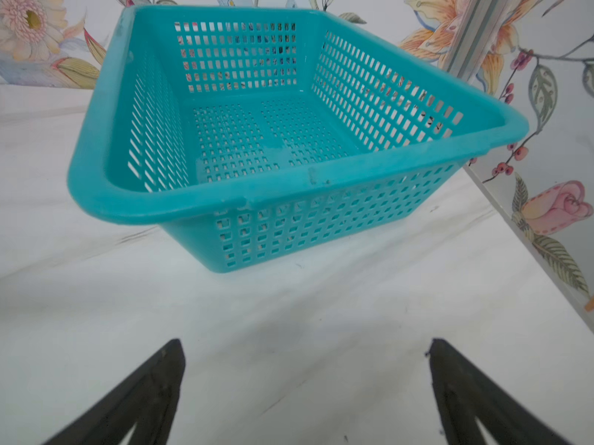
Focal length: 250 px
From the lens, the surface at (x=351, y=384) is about 15.1 centimetres away.
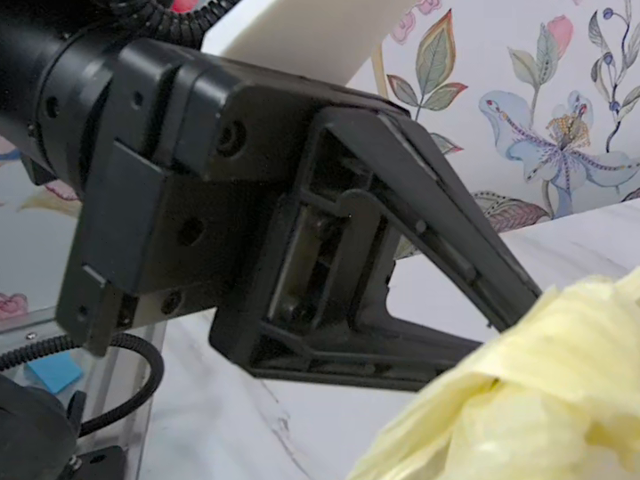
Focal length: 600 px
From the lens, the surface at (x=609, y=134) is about 66.4 centimetres away.
